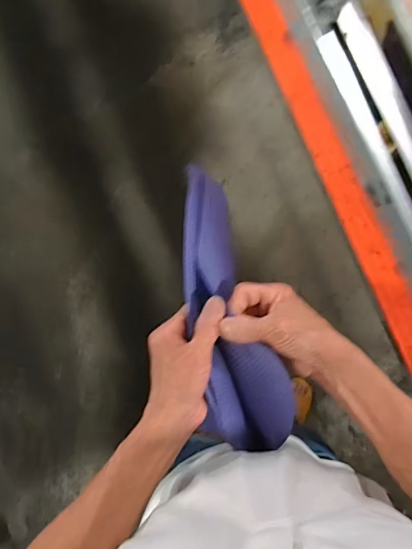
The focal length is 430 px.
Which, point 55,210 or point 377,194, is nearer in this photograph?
point 377,194

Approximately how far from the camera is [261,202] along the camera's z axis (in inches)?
52.70

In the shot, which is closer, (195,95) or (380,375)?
(380,375)

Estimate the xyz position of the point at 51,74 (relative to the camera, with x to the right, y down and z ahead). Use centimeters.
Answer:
(-45.3, -57.7, 138.2)

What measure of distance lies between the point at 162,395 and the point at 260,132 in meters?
1.112

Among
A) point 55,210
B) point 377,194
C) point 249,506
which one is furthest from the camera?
point 55,210

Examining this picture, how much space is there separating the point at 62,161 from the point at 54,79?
0.251 m

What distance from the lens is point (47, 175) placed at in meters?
1.326

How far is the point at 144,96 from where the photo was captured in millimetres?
1395

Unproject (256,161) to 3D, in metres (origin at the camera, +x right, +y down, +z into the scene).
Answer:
(0.154, -0.322, 1.331)

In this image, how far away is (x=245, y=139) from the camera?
4.384 ft

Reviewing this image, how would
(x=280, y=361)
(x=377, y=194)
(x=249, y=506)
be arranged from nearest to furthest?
(x=249, y=506) → (x=280, y=361) → (x=377, y=194)

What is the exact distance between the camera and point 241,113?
134.5 centimetres

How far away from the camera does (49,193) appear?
51.83 inches

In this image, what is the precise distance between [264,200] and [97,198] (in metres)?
0.497

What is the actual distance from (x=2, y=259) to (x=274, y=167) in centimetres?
82.7

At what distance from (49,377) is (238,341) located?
97.7 centimetres

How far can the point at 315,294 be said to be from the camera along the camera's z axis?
1.333 metres

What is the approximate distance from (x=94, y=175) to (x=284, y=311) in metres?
1.073

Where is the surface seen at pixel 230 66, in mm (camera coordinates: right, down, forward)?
(78, -603, 1366)

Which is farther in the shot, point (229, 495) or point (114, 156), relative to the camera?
point (114, 156)

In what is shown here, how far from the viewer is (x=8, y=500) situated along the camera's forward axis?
1129mm

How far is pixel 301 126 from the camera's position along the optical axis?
2.669 ft
